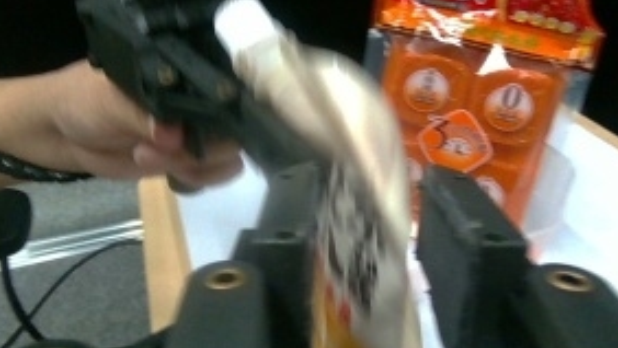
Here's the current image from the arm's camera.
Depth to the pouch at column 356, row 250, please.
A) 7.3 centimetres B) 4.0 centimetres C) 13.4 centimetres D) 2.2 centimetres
C
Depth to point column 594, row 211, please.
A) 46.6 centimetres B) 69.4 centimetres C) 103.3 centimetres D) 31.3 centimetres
A
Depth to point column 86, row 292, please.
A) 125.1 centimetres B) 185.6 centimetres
A
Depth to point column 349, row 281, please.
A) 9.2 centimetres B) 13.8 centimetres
B
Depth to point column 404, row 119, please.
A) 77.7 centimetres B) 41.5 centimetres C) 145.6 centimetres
B
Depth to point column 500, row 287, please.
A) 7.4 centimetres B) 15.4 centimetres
A
